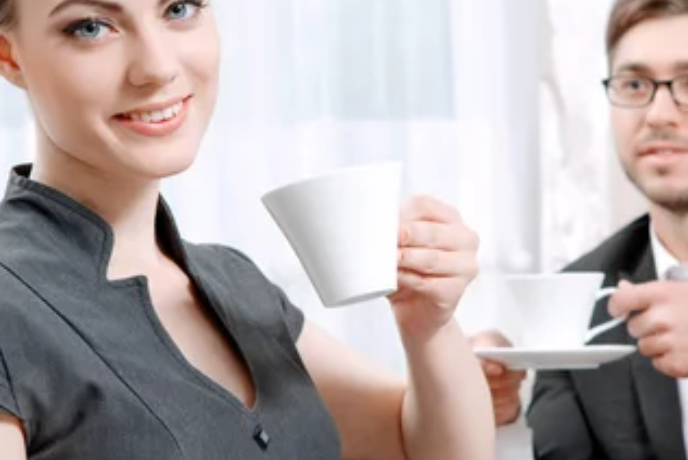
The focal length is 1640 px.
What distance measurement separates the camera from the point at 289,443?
1.47m

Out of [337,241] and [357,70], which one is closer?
[337,241]

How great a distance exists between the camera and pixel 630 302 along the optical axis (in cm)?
197

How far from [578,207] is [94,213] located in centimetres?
154

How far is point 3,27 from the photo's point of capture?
139 cm

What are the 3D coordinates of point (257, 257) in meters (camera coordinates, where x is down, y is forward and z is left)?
(0.04, 2.56, 0.14)

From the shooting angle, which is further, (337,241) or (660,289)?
(660,289)

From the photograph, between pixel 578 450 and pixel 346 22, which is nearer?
pixel 578 450

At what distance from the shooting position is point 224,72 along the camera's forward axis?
254 centimetres

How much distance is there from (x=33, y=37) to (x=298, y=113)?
126 cm

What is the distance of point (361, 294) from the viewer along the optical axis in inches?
56.4

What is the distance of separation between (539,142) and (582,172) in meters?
0.10

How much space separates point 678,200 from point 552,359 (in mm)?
561

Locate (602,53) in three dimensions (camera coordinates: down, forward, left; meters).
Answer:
(-0.31, 2.83, -0.45)

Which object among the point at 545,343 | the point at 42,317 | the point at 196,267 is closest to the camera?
the point at 42,317

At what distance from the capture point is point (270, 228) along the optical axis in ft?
8.43

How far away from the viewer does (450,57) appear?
2786 millimetres

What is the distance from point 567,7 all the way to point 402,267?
1404mm

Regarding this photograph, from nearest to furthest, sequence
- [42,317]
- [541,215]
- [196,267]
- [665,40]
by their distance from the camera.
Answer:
[42,317] → [196,267] → [665,40] → [541,215]

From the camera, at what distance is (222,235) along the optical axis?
8.32 feet

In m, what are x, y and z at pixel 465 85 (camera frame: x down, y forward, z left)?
(-0.24, 2.76, -0.21)

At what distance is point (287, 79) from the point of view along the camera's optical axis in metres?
2.61

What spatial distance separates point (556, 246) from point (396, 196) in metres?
1.44
